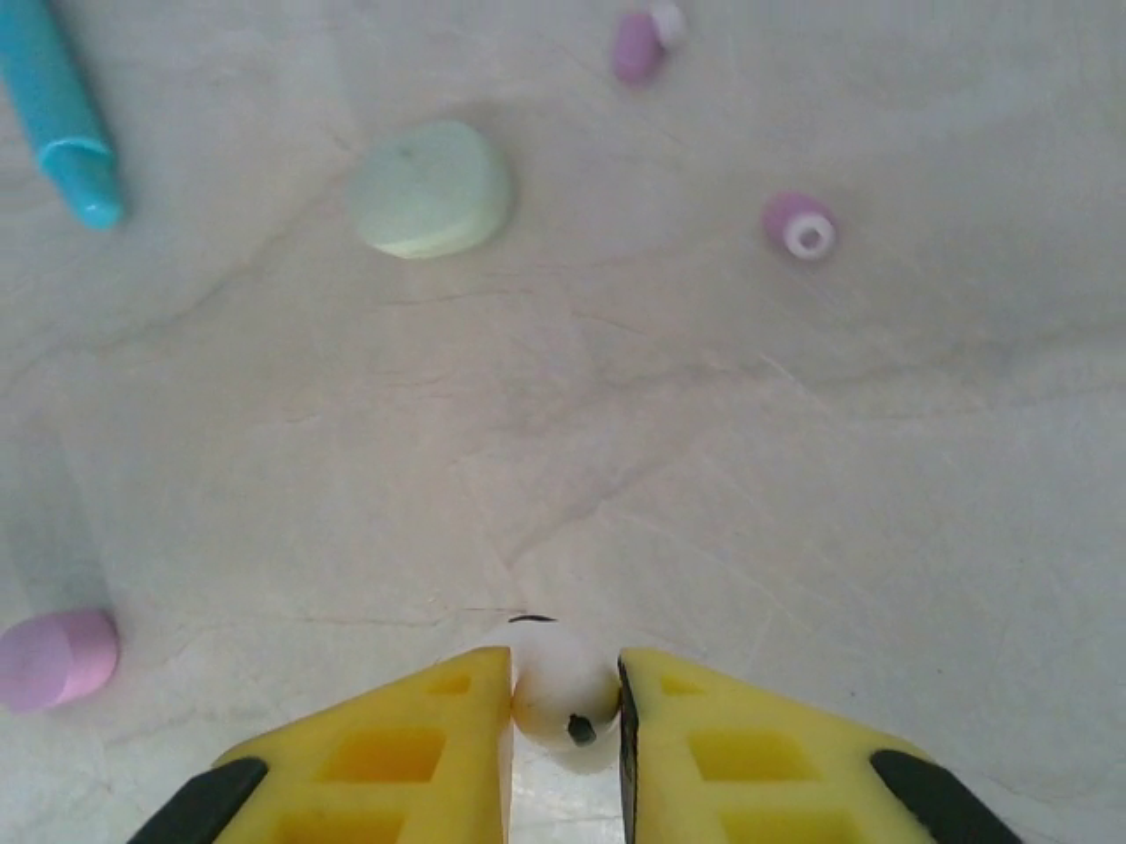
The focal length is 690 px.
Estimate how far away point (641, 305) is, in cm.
22.3
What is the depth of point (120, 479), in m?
0.329
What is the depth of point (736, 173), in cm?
21.2
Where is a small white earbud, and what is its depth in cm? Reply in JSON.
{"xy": [563, 677], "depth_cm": 8.8}
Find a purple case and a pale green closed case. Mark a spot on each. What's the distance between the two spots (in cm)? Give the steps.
Purple case: at (57, 660), depth ≈ 30.1 cm
Pale green closed case: at (430, 189), depth ≈ 22.9 cm
Offset in the image plane ≈ 25.4 cm
Depth offset = 30.1 - 22.9 = 7.2 cm
Straight-line distance = sqrt(offset in the image plane^2 + depth offset^2) = sqrt(25.4^2 + 7.2^2) = 26.4 cm
